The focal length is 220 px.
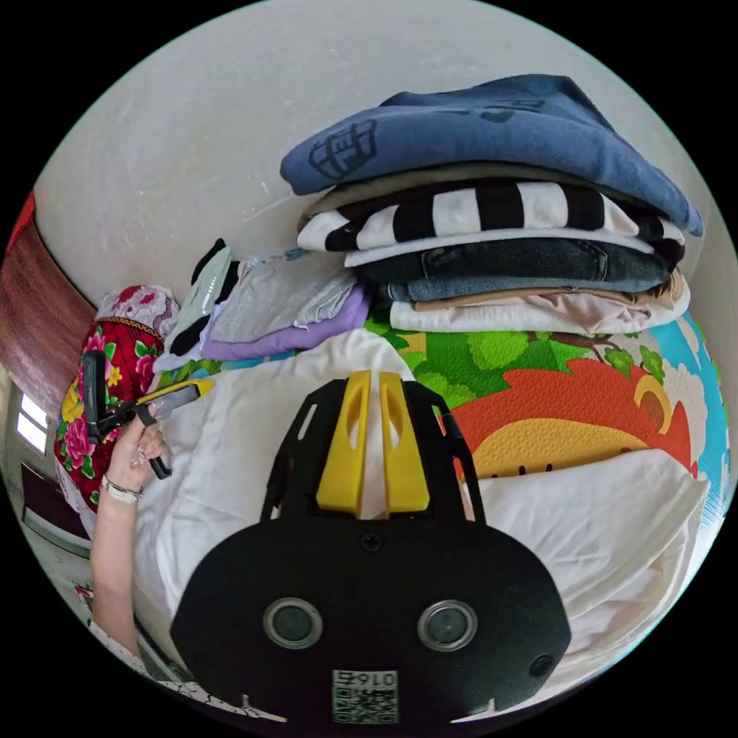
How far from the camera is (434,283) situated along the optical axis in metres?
0.217

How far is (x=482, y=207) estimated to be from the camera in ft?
0.401

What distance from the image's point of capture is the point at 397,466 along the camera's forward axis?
0.069 m

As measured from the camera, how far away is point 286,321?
29.4 cm

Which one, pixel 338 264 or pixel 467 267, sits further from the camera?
pixel 338 264

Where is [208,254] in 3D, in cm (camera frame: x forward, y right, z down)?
(50.1, -51.2, -37.9)

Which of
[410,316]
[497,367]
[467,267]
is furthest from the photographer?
[410,316]

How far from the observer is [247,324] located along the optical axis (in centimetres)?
37.9

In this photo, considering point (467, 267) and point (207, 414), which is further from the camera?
point (207, 414)

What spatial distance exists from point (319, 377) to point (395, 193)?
0.205 m

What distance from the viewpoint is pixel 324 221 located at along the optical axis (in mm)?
190

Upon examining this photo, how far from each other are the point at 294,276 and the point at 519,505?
1.540 ft

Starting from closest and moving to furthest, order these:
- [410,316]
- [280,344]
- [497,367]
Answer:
[497,367]
[410,316]
[280,344]

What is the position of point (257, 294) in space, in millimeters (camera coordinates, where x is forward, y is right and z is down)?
(412, -248, -177)

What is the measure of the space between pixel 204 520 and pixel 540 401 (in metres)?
0.458

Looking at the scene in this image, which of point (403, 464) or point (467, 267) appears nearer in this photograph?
point (403, 464)

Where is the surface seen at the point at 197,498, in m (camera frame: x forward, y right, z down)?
(0.232, -0.266, 0.187)

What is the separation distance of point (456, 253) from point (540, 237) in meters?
0.076

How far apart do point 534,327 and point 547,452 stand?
143mm

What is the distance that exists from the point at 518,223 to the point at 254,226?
2.101 ft

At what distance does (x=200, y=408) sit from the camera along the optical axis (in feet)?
1.080

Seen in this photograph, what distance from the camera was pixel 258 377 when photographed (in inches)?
11.63

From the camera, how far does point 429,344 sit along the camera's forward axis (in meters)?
0.258
